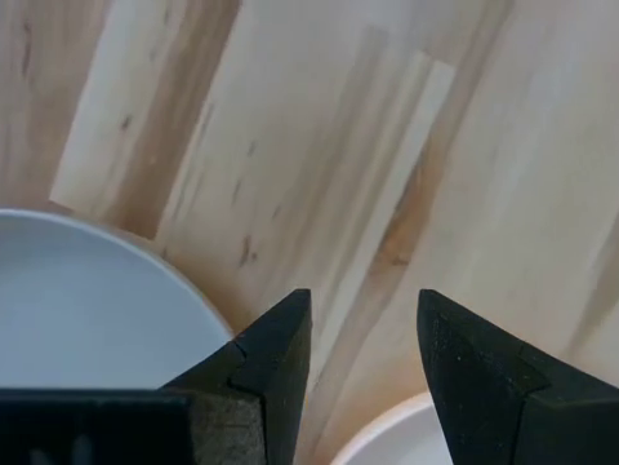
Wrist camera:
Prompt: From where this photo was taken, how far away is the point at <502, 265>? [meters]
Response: 0.180m

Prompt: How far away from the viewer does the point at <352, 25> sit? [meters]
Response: 0.163m

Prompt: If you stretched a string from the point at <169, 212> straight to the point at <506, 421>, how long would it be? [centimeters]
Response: 14.7cm

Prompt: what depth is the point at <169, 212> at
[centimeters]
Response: 17.4cm

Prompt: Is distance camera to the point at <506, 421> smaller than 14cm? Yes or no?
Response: yes

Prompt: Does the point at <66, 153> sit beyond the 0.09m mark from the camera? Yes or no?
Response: yes

